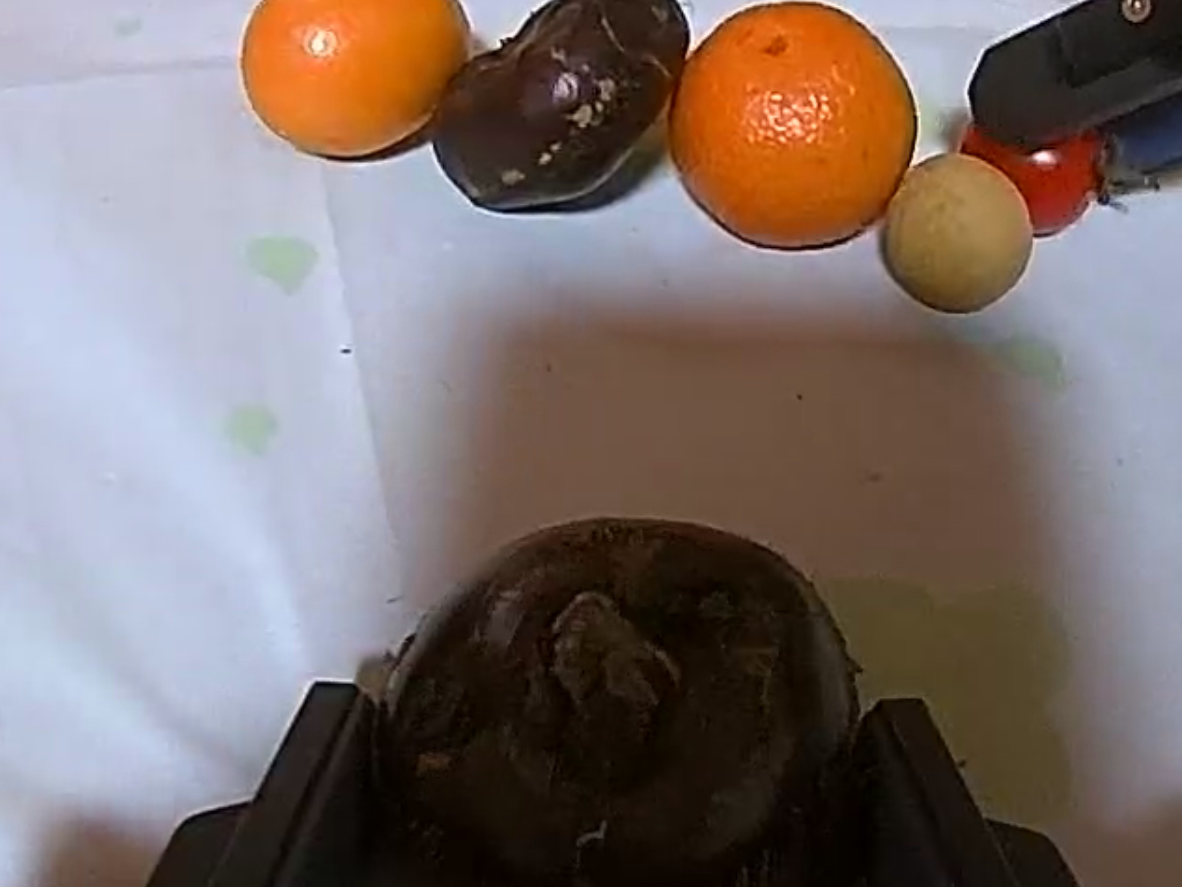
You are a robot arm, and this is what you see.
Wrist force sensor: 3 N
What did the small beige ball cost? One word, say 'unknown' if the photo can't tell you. Unknown
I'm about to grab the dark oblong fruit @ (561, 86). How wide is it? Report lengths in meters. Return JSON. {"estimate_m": 0.029}
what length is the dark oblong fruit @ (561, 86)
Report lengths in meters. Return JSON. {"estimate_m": 0.045}
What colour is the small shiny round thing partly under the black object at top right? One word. Red
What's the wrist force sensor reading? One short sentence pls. The wrist force sensor reads 3 N.
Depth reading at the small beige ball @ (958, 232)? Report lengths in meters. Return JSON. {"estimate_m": 0.167}
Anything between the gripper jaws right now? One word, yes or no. Yes
